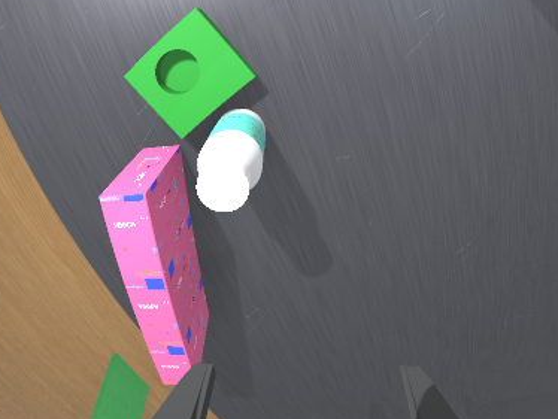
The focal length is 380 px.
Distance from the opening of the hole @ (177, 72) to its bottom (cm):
1.4
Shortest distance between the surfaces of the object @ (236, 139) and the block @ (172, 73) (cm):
0.9
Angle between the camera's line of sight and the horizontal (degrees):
63
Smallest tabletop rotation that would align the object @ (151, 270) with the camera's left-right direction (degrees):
88
